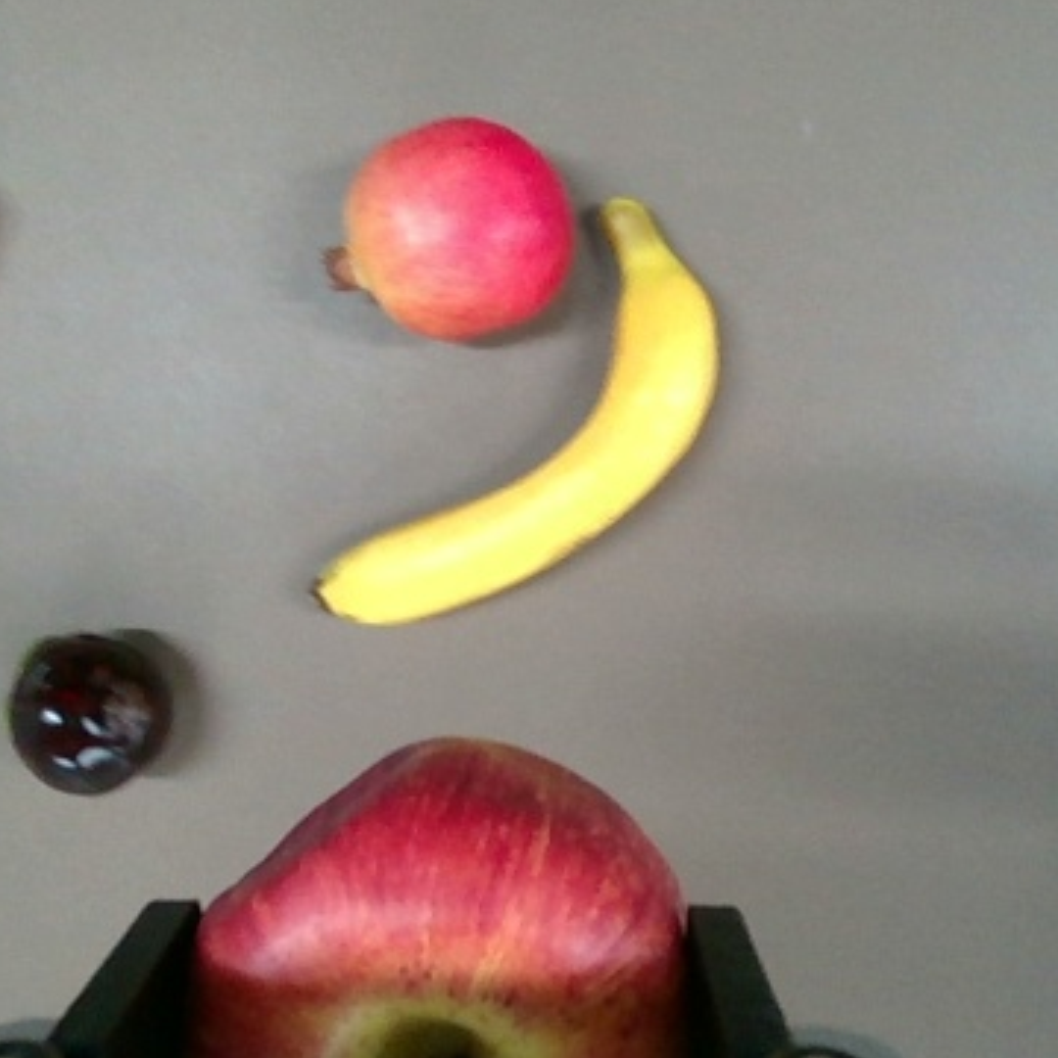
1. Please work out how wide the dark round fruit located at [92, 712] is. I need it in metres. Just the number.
0.058
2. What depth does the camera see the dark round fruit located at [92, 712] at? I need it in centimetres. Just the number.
42.0
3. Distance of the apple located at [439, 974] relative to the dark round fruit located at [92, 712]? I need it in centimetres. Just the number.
32.6
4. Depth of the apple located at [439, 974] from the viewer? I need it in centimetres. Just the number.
12.8
